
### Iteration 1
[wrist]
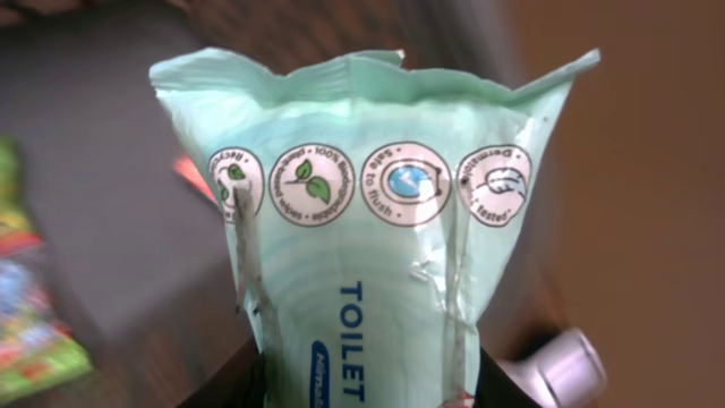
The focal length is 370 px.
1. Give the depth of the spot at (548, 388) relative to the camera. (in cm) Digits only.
52.3
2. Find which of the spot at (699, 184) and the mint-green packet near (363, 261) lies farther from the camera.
spot at (699, 184)
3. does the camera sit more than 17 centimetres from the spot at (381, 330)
No.
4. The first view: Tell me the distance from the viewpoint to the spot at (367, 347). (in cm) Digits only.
7.2

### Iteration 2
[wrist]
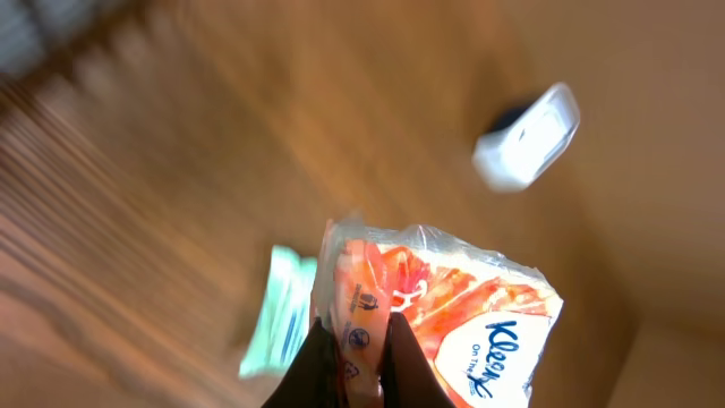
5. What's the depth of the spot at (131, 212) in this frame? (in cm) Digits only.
31.9
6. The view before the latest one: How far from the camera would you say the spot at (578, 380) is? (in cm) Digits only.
53.4
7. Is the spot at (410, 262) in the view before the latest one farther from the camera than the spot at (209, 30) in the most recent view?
No.
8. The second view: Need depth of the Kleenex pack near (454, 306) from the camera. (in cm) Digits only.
10.2
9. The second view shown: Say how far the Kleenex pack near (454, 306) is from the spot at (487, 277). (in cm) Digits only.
1.3
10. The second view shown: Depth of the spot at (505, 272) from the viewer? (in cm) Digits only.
10.4
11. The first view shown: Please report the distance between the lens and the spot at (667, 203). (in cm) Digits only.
42.6
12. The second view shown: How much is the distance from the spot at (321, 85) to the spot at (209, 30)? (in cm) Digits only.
12.1
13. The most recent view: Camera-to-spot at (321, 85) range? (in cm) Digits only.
40.4
